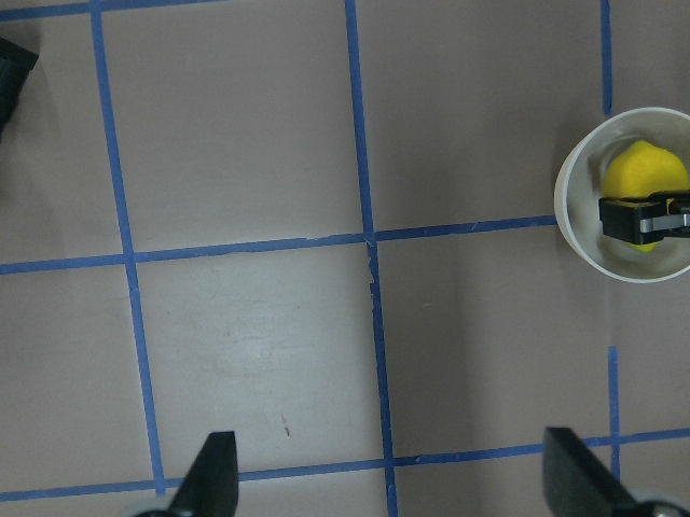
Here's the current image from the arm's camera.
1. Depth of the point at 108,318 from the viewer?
50.0 centimeters.
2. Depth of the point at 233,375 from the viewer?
51.0 centimeters.
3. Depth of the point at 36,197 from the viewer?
48.5 centimeters.
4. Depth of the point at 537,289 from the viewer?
50.6 centimeters.
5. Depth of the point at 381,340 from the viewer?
50.9 centimeters.
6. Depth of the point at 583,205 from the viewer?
49.7 centimeters.
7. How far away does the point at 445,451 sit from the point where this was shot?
52.4 centimeters.
